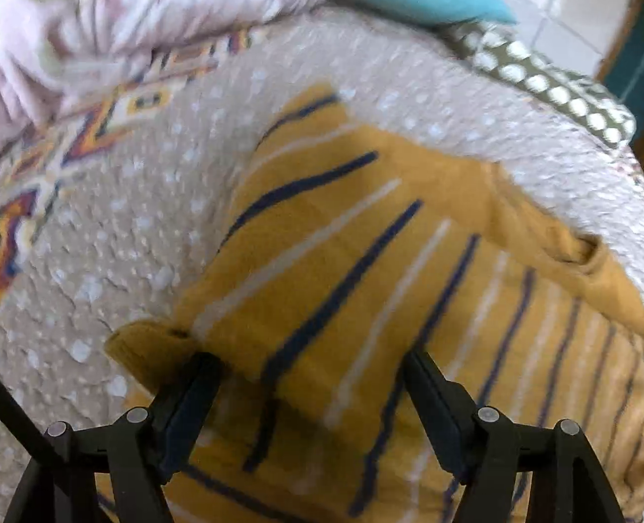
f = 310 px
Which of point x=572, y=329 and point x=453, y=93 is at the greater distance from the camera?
The more distant is point x=453, y=93.

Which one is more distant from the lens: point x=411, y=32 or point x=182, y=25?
My answer is point x=411, y=32.

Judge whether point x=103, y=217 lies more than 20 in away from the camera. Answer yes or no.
No.

